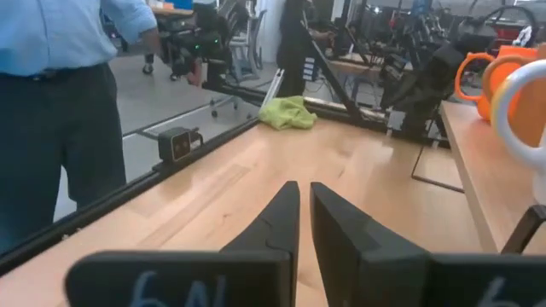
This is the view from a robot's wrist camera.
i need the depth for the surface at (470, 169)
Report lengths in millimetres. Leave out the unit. 226
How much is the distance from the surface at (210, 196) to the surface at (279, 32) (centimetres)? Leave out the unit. 52.7
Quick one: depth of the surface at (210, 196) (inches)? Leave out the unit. 15.4
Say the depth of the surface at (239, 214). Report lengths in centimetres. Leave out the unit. 36.5
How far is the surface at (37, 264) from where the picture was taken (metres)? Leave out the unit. 0.265
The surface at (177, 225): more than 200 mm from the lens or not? Yes
